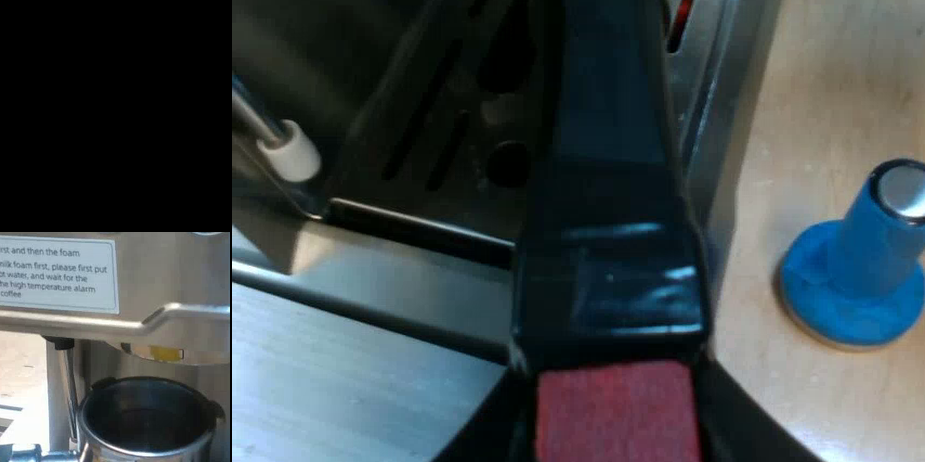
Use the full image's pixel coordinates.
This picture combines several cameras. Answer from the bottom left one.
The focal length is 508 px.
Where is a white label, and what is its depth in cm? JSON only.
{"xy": [21, 272], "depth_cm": 17.1}
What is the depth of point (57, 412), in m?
0.349
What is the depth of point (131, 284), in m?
0.162
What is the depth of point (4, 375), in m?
0.603
